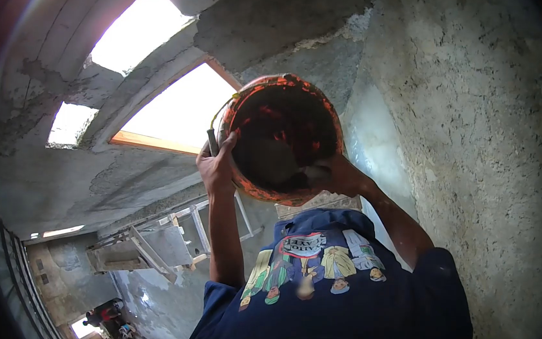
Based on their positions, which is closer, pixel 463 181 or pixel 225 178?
pixel 225 178

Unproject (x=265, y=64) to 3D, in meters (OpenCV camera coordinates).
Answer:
(-0.029, -0.474, 0.807)

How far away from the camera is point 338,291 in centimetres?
20.5

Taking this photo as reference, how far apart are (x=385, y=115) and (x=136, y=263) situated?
7.140ft

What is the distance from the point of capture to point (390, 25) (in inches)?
18.78

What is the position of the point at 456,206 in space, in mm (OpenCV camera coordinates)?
(637, 120, 452)

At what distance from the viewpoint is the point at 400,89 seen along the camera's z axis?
0.657 m

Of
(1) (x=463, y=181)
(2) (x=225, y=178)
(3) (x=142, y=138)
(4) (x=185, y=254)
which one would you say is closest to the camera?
(2) (x=225, y=178)

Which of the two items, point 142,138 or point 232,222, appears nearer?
point 232,222

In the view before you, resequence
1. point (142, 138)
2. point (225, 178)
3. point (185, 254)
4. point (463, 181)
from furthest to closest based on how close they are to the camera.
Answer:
point (185, 254) → point (142, 138) → point (463, 181) → point (225, 178)

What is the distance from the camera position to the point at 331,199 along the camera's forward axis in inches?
31.10

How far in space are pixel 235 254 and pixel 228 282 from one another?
6.5cm

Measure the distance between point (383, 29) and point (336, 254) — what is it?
809mm

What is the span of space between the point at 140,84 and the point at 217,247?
0.682 meters

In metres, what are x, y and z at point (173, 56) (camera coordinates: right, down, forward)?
(-0.353, -0.407, 0.567)

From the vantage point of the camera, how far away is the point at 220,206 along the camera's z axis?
1.142ft

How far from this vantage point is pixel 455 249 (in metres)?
0.451

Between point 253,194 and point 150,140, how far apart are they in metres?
1.082

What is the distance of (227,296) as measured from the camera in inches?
12.17

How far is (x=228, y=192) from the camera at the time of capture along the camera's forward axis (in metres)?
0.357

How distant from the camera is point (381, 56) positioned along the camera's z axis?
69.1 centimetres

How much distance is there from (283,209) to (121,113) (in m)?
0.855

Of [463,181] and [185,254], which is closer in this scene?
[463,181]
